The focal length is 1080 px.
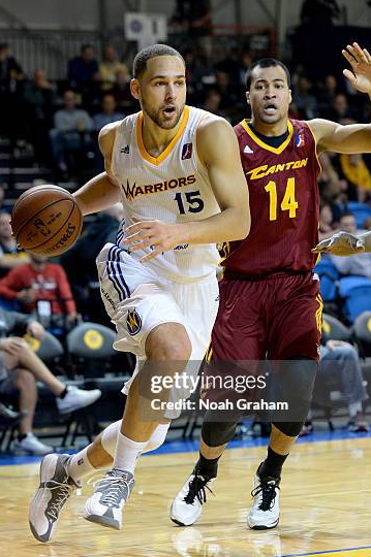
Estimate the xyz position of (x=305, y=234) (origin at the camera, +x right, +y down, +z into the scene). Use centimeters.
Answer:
(63, -23, 569)

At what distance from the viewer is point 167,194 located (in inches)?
192

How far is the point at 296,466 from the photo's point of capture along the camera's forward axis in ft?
26.0

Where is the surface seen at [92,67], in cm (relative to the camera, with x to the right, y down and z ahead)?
(-156, -356, 1814)

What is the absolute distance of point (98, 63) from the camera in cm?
2012

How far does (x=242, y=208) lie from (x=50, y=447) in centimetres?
516

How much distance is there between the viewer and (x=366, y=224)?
44.3ft

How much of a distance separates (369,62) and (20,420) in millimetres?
4947

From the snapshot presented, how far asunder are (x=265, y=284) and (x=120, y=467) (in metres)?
1.49

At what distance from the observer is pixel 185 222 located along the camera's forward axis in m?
4.83

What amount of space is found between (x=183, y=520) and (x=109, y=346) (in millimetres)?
4448

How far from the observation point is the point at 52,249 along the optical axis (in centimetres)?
505

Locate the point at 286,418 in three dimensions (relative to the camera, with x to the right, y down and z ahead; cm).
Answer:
(52, 72, 555)

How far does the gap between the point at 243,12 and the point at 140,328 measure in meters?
19.1

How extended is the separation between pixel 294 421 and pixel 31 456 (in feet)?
13.1

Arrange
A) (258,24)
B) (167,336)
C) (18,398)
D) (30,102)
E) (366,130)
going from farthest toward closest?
(258,24), (30,102), (18,398), (366,130), (167,336)

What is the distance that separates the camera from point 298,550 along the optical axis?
4.69 m

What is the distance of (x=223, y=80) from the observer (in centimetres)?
1797

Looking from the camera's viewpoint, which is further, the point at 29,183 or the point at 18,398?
the point at 29,183

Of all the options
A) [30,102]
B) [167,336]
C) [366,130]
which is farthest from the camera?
[30,102]

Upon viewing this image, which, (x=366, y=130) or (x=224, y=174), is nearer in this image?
(x=224, y=174)

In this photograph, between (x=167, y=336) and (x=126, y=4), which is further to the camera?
(x=126, y=4)

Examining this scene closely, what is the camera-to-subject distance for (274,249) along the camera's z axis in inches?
222
